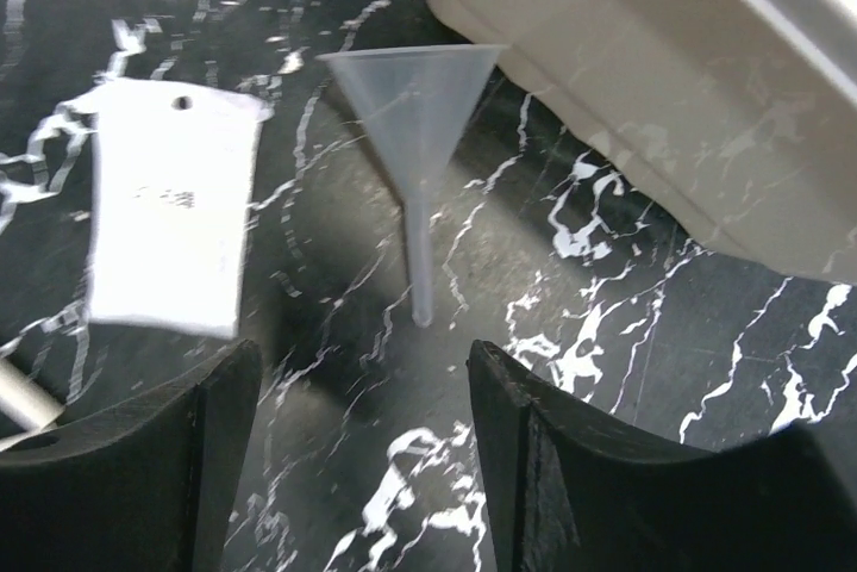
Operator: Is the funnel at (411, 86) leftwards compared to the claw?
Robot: nope
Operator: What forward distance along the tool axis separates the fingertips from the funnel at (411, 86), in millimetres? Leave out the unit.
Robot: 105
